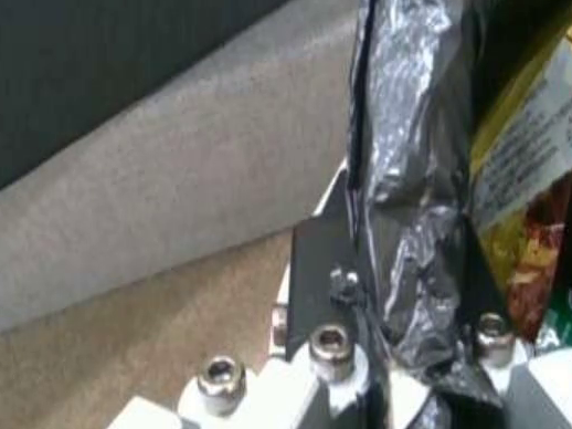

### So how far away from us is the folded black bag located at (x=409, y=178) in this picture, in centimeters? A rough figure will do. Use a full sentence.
Along the camera's viewing axis, the folded black bag located at (x=409, y=178) is 10 centimetres out.

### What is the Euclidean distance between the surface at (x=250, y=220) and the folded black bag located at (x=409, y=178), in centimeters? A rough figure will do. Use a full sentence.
The Euclidean distance from the surface at (x=250, y=220) to the folded black bag located at (x=409, y=178) measures 37 centimetres.

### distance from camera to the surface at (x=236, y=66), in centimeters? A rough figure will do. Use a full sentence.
The distance from the camera to the surface at (x=236, y=66) is 35 centimetres.

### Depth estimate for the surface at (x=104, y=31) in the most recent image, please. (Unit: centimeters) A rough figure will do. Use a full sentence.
The surface at (x=104, y=31) in the most recent image sits 31 centimetres from the camera.

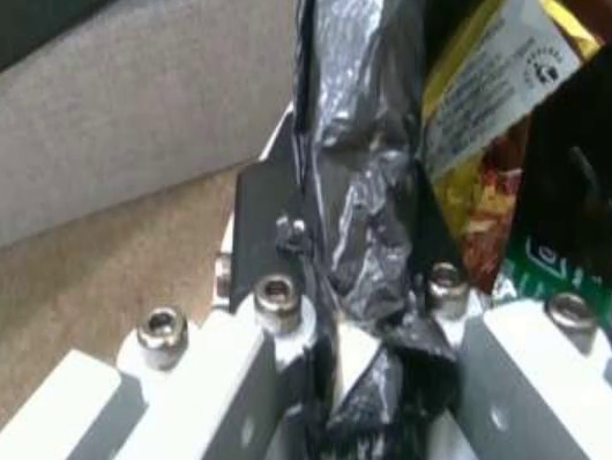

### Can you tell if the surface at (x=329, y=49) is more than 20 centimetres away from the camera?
no

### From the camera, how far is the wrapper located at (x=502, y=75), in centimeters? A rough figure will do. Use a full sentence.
The wrapper located at (x=502, y=75) has a depth from the camera of 20 centimetres.

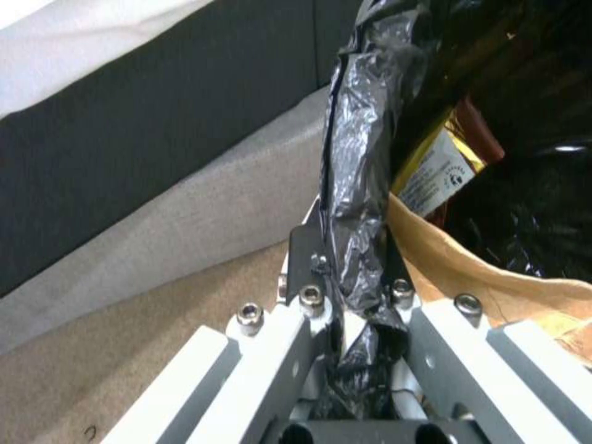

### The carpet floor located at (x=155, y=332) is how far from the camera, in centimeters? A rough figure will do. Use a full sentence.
By my estimate, the carpet floor located at (x=155, y=332) is 46 centimetres from the camera.

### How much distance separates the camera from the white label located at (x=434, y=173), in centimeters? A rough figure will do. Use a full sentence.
The white label located at (x=434, y=173) appears at a camera distance of 19 centimetres.

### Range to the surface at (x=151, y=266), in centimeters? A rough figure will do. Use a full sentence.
From the viewpoint of this photo, the surface at (x=151, y=266) is 42 centimetres away.

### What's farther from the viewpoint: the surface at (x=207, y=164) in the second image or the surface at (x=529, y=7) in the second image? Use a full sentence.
Ranking the surface at (x=207, y=164) in the second image and the surface at (x=529, y=7) in the second image by depth, the farther comes out as the surface at (x=207, y=164) in the second image.

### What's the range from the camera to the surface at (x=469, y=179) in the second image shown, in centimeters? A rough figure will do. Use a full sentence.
In camera coordinates, the surface at (x=469, y=179) in the second image shown has a depth of 22 centimetres.

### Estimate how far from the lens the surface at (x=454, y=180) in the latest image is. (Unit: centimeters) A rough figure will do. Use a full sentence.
The camera is separated from the surface at (x=454, y=180) in the latest image by 19 centimetres.

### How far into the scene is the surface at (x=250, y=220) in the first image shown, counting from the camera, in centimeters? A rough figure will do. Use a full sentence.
The depth of the surface at (x=250, y=220) in the first image shown is 47 centimetres.

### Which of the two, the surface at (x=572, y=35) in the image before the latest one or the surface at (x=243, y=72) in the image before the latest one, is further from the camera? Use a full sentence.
Of the two, the surface at (x=572, y=35) in the image before the latest one and the surface at (x=243, y=72) in the image before the latest one, the farther is the surface at (x=243, y=72) in the image before the latest one.

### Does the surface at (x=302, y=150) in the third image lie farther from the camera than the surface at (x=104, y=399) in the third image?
no

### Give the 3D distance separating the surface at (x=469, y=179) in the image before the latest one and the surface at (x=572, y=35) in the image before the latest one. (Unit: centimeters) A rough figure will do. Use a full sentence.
The distance from the surface at (x=469, y=179) in the image before the latest one to the surface at (x=572, y=35) in the image before the latest one is 5 centimetres.

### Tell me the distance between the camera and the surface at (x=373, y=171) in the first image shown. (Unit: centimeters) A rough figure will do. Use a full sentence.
The scene depth at the surface at (x=373, y=171) in the first image shown is 10 centimetres.

